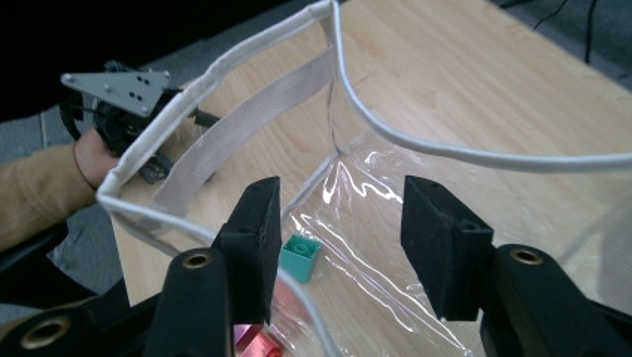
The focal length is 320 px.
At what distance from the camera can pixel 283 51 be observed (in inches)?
19.24

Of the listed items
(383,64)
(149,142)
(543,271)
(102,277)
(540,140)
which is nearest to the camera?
(543,271)

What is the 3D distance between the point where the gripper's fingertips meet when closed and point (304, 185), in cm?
26.1

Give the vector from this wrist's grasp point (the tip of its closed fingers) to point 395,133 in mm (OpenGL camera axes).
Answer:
(29, 30, -40)

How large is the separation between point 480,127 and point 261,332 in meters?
0.322

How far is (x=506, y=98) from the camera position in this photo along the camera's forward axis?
386 mm

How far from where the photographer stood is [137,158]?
168 millimetres

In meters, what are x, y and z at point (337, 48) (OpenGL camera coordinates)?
(0.013, 0.075, -0.183)

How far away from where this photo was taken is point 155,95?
1.050 ft

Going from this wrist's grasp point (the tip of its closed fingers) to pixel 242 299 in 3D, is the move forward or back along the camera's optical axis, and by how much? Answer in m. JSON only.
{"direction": "back", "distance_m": 0.040}

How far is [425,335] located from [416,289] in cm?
4.0

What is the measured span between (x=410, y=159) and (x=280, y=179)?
5.98 inches

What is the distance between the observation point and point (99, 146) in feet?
1.209

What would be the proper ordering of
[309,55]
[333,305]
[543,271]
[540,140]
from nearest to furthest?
[543,271] < [333,305] < [540,140] < [309,55]

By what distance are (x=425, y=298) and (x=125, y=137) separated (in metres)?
0.342

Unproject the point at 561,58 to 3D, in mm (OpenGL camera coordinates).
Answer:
(307, 151, -400)

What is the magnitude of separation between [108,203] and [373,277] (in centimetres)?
24.3

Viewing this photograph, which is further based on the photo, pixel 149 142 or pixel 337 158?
pixel 337 158

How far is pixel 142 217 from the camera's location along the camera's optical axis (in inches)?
5.68

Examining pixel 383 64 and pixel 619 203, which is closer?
pixel 619 203

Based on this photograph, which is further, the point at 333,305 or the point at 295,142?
the point at 295,142

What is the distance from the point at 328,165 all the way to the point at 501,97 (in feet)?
0.738

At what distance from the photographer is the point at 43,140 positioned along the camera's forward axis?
141.4 cm

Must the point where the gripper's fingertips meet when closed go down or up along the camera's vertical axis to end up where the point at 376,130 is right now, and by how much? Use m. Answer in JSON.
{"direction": "up", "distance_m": 0.033}

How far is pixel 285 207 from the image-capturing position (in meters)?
0.362

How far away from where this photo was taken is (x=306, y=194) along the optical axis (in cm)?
37.0

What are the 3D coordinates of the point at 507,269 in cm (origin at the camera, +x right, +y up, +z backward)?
(3.7, -1.7, -6.2)
